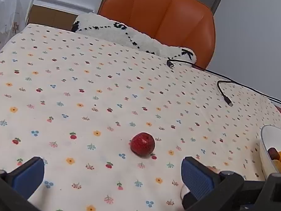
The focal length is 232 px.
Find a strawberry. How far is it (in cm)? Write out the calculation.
Position in the image: (142, 144)
Endpoints: (134, 136), (151, 153)
Apparent size = √((151 − 134)² + (153 − 136)²) = 24 px
Physical size ≈ 2.6 cm
Depth = focal length × physical size / apparent size = 232 × 2.6 / 24 = 25.1 cm
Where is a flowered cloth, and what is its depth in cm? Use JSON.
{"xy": [60, 90], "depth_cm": 28.8}
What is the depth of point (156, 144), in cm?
26.8
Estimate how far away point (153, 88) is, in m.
0.38
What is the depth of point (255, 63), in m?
1.25
